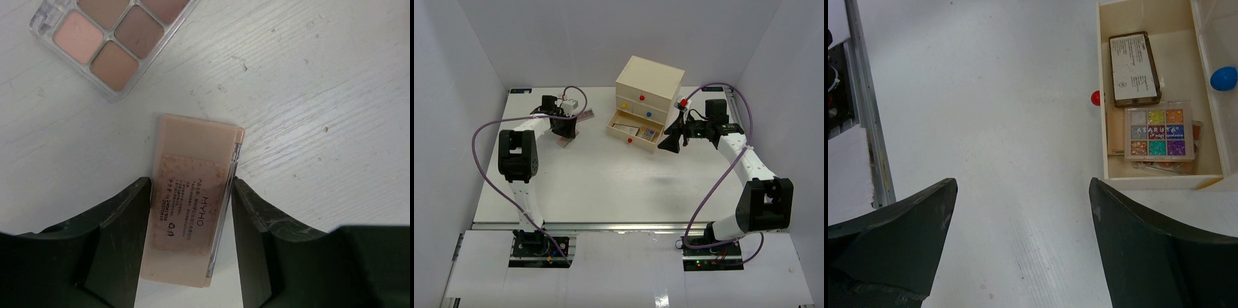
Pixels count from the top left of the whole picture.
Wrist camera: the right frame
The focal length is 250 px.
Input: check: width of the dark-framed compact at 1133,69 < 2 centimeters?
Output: no
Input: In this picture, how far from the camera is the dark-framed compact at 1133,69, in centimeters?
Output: Somewhere near 31.5 centimeters.
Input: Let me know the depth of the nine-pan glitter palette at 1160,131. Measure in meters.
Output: It's about 0.285 meters away.
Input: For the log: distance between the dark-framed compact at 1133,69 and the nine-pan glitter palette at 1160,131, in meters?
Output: Straight line: 0.090 meters.
